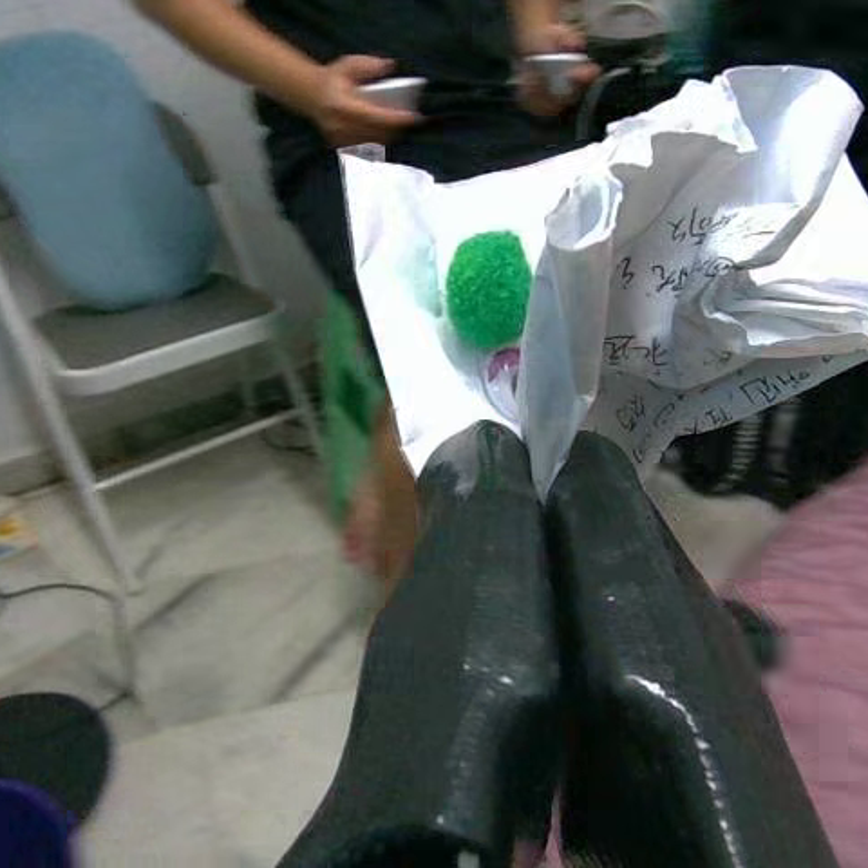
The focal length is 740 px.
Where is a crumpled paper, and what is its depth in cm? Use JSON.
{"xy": [689, 272], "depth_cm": 10.5}
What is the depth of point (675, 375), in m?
0.113
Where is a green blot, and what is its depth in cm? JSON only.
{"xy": [489, 288], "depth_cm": 11.6}
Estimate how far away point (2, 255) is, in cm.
117.7
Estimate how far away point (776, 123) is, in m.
0.106
